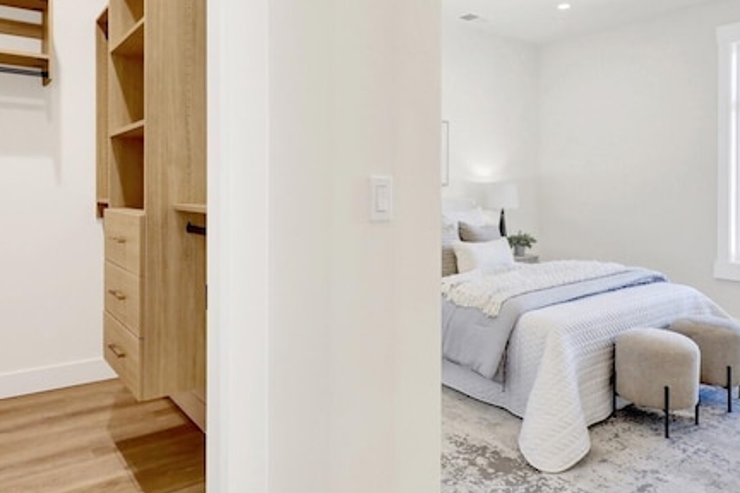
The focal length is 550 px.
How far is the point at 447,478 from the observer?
238 centimetres

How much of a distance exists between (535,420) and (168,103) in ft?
6.84

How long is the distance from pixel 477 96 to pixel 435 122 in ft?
13.4

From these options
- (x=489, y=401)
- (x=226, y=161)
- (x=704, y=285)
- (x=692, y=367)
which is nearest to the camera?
(x=226, y=161)

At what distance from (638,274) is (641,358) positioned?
109cm

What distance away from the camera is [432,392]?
5.20ft

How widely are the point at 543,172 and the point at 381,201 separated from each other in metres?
4.91

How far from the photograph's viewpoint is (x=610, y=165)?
5.30m

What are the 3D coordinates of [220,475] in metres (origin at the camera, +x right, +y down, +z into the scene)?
(-0.35, 0.52, 1.30)

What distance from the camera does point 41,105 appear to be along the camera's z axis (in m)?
3.15

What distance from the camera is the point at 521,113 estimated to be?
18.9 feet

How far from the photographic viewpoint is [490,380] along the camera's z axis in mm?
3061

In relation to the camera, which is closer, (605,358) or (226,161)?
(226,161)

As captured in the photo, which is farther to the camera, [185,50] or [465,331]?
[465,331]

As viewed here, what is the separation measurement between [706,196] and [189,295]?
438cm

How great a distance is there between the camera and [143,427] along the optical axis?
2.78m

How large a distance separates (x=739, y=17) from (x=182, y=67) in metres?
4.49

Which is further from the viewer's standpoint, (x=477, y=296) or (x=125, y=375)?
(x=477, y=296)

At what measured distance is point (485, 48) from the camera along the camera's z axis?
538 cm

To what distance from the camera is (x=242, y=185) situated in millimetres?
1227

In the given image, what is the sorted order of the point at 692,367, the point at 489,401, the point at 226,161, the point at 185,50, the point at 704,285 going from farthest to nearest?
the point at 704,285
the point at 489,401
the point at 692,367
the point at 185,50
the point at 226,161

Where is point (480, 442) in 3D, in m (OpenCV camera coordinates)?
(0.53, 0.93, 2.72)

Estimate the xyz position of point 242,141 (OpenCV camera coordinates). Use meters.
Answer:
(-0.29, -0.24, 1.22)
